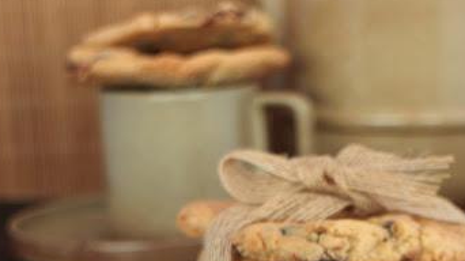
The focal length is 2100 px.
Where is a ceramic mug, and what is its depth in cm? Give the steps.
Pixel: (180, 147)
Opposite edges: (109, 182), (299, 95)
Apparent span = √((299 - 109)² + (182 - 95)²) = 209 px
Real span ≈ 9.2 cm
Distance from the camera = focal length × real span / apparent span = 2100 × 9.2 / 209 = 92.4 cm
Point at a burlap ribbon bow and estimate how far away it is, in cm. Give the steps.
Pixel: (313, 201)
Opposite edges: (201, 253), (452, 158)
Apparent span = √((452 - 201)² + (253 - 158)²) = 268 px
Real span ≈ 9.5 cm
Distance from the camera = focal length × real span / apparent span = 2100 × 9.5 / 268 = 74.4 cm
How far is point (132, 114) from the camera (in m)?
0.916
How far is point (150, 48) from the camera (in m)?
0.924
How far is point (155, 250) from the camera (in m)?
0.894
